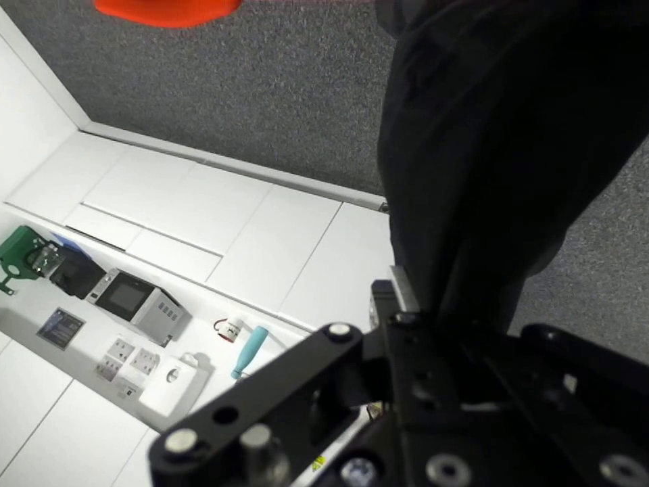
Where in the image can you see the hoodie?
(504, 135)

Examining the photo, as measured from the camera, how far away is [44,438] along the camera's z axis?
2.37 metres

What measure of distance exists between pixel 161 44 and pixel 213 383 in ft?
6.05

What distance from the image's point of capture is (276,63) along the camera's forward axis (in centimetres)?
205.7

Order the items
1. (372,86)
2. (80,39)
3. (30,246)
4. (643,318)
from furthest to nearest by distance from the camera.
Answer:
(30,246) > (80,39) > (643,318) > (372,86)

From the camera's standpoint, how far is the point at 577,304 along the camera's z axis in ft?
7.97

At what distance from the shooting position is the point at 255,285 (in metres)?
2.27

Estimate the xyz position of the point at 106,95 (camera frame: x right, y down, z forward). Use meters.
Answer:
(-1.449, -0.983, 3.068)

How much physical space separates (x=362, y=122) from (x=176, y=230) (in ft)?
4.00

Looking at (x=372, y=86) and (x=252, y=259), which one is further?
(x=252, y=259)

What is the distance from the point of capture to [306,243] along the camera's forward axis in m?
2.35

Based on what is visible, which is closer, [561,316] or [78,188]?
[561,316]

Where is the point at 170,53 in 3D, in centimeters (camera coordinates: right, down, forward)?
(-79.1, -97.3, 236.6)

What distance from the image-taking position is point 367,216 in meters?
2.37

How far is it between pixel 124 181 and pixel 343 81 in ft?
5.61

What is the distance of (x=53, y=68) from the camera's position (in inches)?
122.29

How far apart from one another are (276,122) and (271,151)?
0.865 ft

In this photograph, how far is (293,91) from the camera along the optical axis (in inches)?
84.57
